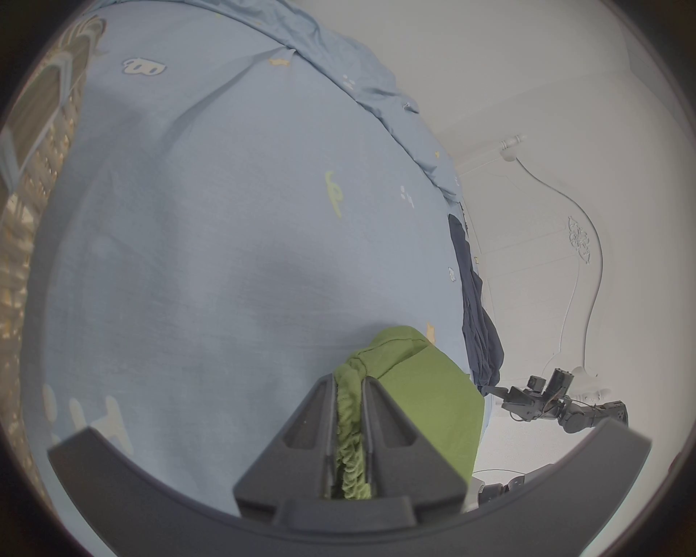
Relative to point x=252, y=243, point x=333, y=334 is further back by 2.8 cm.
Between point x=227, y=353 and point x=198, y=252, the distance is 5.4 cm.
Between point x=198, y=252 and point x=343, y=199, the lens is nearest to point x=198, y=252.
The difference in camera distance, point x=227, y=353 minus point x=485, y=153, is -79.3 cm.
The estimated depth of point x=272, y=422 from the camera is 8.6 cm.
